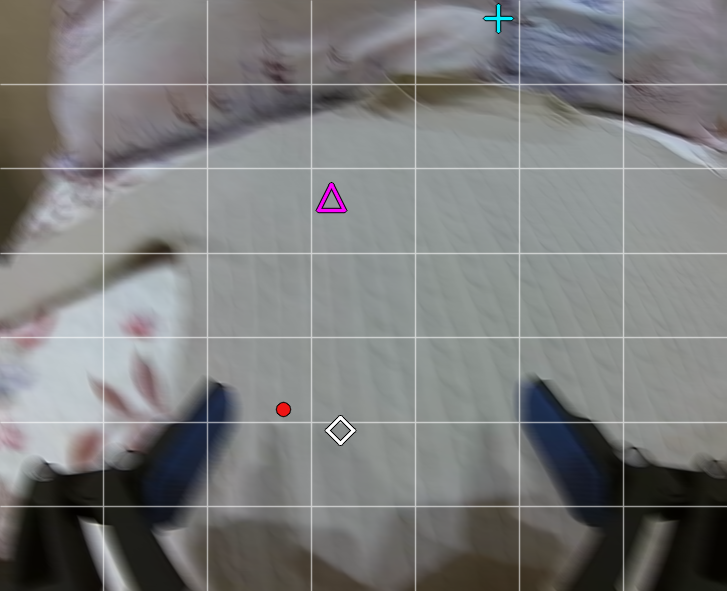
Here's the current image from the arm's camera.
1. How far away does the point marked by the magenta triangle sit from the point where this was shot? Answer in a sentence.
The photo places the point marked by the magenta triangle at a depth of 22.3 centimetres.
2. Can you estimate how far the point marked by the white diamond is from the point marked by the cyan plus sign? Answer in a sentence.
The distance separating the point marked by the cyan plus sign and the point marked by the white diamond is roughly 40.8 centimetres.
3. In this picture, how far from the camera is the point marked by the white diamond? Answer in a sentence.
The point marked by the white diamond lies at roughly 13.5 centimetres from the camera.
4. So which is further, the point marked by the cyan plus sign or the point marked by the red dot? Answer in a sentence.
Comparing the point marked by the cyan plus sign with the point marked by the red dot, the object at greater depth is the point marked by the cyan plus sign.
